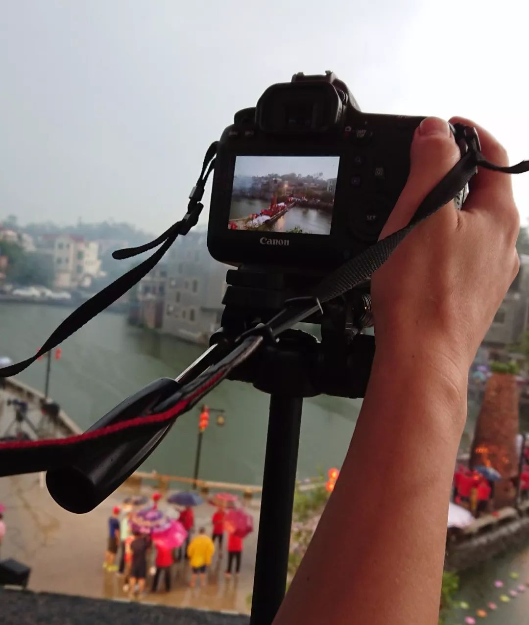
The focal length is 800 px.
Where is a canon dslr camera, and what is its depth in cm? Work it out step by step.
Position in the image: (307, 177)
Edges: (207, 246), (421, 117)
Apparent span = √((421 - 207)² + (246 - 117)²) = 250 px
Actual span ≈ 14.0 cm
Depth = focal length × actual span / apparent span = 800 × 14.0 / 250 = 44.8 cm
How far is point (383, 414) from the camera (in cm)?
37.2
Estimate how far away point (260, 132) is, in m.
0.458
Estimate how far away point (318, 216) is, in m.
0.450
